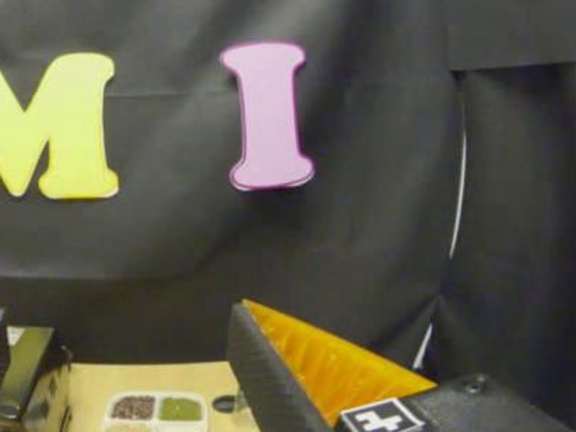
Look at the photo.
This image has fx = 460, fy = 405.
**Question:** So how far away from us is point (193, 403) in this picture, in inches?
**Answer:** about 26.3 inches

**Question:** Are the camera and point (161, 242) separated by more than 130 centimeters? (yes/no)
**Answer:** no

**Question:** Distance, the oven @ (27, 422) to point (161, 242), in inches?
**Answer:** about 18.5 inches

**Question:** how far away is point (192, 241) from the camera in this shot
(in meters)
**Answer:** about 0.823 meters

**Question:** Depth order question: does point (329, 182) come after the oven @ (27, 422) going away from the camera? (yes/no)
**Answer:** yes

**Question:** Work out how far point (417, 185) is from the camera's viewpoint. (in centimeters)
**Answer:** about 94.5 centimeters

